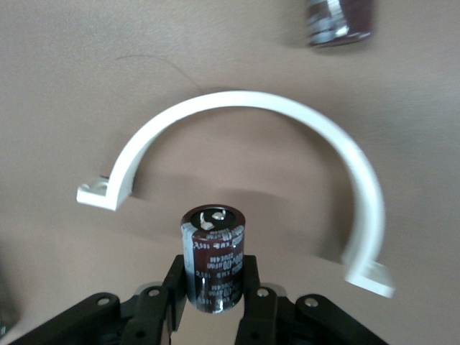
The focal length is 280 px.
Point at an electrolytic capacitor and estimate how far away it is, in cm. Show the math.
Pixel: (213, 256)
Opposite edges: (213, 205), (213, 313)
Apparent size = 313 − 205 = 108 px
Physical size ≈ 5.2 cm
Distance = focal length × physical size ÷ apparent size = 280 × 5.2 ÷ 108 = 13.5 cm
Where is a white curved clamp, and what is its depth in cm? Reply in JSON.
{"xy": [248, 99], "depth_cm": 13.9}
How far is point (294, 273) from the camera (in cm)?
19.9
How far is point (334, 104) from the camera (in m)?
0.158
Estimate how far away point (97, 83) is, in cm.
16.7
